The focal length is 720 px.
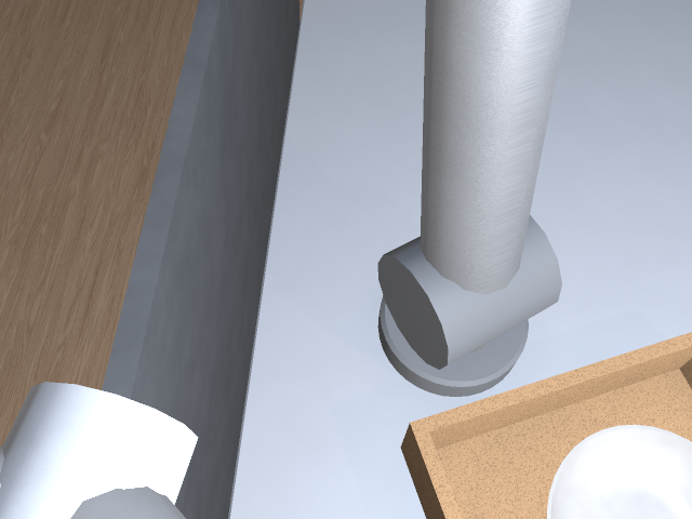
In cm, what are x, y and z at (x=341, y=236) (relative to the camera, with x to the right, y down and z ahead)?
(-0.5, -2.5, 76.4)

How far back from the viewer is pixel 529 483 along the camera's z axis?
638mm

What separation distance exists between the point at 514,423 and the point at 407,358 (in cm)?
11.7

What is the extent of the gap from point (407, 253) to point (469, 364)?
13.8 cm

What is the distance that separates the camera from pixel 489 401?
1.969 feet

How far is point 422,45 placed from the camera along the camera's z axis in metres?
0.908

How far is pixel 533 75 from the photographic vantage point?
0.417 metres

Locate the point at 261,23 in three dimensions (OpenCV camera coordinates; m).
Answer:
(-0.109, -0.305, 0.939)

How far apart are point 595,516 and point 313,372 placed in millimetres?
277

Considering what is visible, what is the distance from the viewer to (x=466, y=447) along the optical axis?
2.143ft

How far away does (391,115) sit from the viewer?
84.9 cm

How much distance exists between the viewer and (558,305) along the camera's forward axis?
732 mm

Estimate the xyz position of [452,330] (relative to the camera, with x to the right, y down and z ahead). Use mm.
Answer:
(84, 56, 568)

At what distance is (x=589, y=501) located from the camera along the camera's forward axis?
1.967ft

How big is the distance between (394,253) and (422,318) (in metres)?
0.059

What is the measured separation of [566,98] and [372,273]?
0.344 meters

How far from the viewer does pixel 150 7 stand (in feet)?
6.751

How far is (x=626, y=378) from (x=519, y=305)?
0.153m
